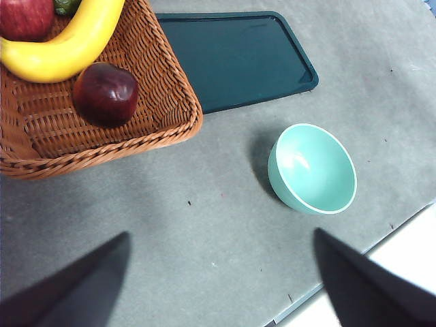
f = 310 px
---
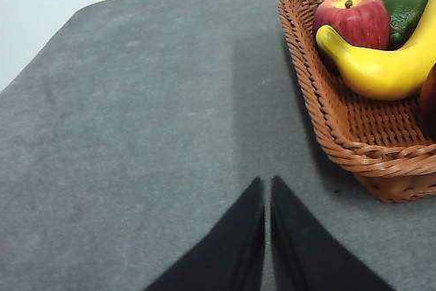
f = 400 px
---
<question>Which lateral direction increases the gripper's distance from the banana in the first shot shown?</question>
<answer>right</answer>
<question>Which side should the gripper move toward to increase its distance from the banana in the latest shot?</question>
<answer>left</answer>
